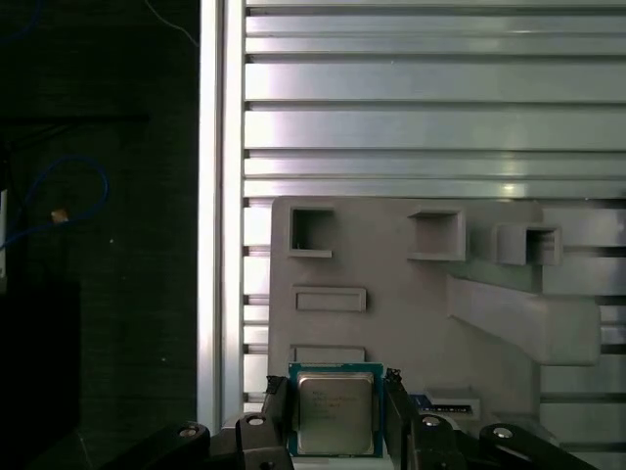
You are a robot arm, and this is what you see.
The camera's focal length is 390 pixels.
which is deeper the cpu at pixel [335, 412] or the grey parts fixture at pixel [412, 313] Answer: the grey parts fixture
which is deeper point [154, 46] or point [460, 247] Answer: point [154, 46]
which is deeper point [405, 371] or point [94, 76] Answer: point [94, 76]
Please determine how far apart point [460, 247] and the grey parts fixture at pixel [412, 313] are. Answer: 0.070 m
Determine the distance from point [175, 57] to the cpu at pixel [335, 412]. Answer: 1.280 m
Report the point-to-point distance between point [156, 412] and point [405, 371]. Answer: 1.082 m
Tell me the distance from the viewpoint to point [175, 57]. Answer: 1.175 m
